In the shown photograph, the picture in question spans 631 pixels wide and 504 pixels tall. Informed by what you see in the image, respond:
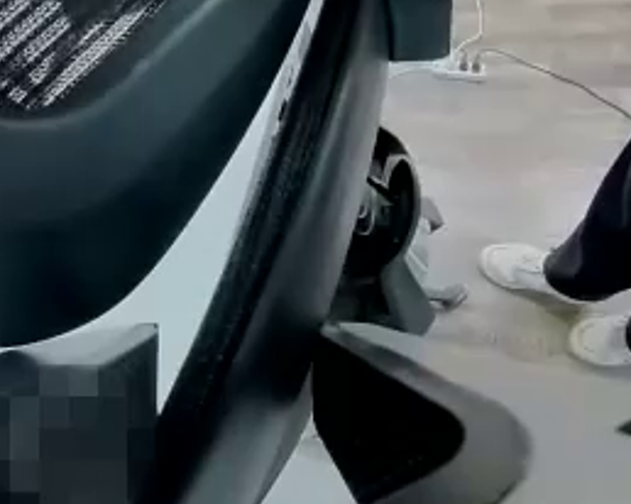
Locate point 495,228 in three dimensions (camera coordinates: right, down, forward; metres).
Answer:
(0.535, -0.050, 1.101)

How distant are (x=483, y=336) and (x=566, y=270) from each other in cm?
27.8

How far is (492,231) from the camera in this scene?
1102 millimetres

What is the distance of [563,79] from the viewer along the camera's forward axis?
1117 mm

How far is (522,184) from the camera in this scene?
43.29 inches

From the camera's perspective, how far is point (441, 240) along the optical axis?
45.27 inches

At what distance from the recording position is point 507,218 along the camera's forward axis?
1.093m

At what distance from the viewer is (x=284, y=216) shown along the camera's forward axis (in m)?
0.094

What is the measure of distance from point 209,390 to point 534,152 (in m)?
1.289

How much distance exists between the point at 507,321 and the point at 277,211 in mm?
1105

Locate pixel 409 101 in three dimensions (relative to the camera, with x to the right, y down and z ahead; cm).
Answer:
(36.7, -53.9, 130.5)

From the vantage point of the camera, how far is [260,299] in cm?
8.9

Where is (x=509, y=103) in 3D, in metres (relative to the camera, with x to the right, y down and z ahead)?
(0.686, -0.465, 1.169)

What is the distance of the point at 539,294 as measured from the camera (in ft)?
3.357

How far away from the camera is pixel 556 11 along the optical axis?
118.0cm
